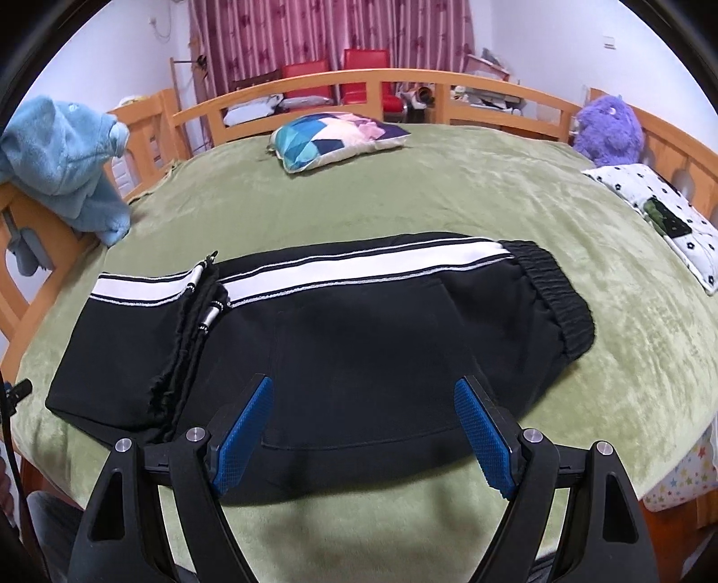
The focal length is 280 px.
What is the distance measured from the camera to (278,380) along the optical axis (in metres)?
0.22

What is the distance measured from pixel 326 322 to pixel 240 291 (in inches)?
4.64

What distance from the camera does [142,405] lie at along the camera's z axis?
157 millimetres

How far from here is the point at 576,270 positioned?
31.7 centimetres

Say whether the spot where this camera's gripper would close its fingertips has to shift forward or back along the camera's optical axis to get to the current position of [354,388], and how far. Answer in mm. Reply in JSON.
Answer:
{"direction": "forward", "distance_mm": 78}

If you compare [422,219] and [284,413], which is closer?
[284,413]

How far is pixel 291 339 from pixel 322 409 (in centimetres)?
7.9

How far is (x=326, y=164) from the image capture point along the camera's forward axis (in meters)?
0.63

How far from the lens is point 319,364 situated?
0.745 ft

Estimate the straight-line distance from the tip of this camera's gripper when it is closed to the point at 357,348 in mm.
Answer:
103

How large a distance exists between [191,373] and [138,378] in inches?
2.17

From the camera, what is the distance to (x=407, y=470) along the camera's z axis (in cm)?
15.8

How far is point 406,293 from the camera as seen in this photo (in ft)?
0.85

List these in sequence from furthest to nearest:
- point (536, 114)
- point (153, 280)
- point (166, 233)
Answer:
point (536, 114) → point (166, 233) → point (153, 280)

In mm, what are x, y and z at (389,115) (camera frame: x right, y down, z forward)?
(166, -1248, 1506)

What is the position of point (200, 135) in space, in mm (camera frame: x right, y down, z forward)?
(-1412, -1469, 1744)

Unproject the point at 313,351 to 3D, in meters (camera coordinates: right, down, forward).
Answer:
(-0.044, 0.040, 0.237)

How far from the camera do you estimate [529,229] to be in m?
0.40

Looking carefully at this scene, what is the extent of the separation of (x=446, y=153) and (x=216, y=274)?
678mm

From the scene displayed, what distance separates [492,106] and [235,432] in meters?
2.35

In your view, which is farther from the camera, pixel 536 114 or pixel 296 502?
pixel 536 114

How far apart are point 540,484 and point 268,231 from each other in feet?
1.48

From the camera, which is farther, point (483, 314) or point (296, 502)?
point (483, 314)

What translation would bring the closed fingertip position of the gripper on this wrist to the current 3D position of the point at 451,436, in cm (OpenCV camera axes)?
(5.8, 5.2, 3.7)

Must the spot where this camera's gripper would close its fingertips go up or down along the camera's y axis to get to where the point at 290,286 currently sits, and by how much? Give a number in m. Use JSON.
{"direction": "up", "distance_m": 0.057}

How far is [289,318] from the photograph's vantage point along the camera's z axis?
26.5 centimetres

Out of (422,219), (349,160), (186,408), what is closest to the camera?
(186,408)
